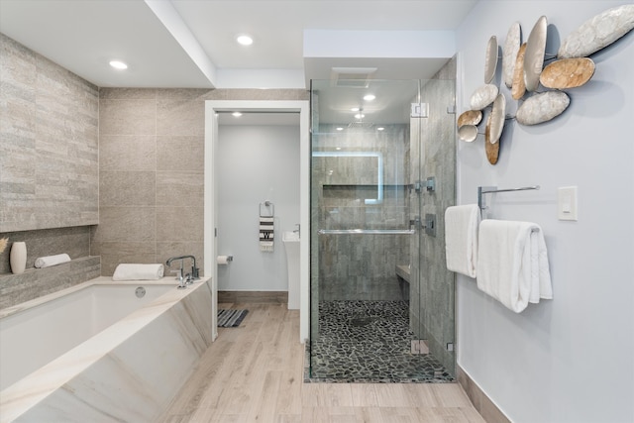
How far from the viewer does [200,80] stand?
2889 mm

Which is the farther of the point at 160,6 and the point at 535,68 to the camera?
the point at 160,6

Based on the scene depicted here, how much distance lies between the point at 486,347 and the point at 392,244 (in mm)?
852

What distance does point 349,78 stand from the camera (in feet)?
8.57

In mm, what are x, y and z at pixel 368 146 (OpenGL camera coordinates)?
(361, 462, -2357)

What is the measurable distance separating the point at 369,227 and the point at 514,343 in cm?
109

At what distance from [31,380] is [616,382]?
7.09 feet

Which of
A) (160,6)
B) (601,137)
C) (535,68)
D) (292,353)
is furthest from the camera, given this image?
(292,353)

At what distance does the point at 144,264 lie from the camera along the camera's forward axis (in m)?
3.09

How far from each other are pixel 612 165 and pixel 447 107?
1370 mm

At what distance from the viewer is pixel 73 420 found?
1.34 m

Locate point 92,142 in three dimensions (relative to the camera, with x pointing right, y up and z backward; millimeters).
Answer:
(-2010, 621, -2986)

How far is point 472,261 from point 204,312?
2168mm

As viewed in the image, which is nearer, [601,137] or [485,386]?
[601,137]

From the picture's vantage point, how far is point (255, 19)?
2252mm

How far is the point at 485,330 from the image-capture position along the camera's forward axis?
1974 mm

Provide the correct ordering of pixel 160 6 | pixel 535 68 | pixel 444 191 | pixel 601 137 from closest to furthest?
pixel 601 137, pixel 535 68, pixel 160 6, pixel 444 191

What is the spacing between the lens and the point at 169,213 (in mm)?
3090

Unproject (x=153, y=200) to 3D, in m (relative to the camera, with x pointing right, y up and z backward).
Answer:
(-1.52, 0.10, -3.09)

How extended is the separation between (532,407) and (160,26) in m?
2.86

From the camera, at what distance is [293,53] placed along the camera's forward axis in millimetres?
2773

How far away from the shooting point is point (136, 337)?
1.82m
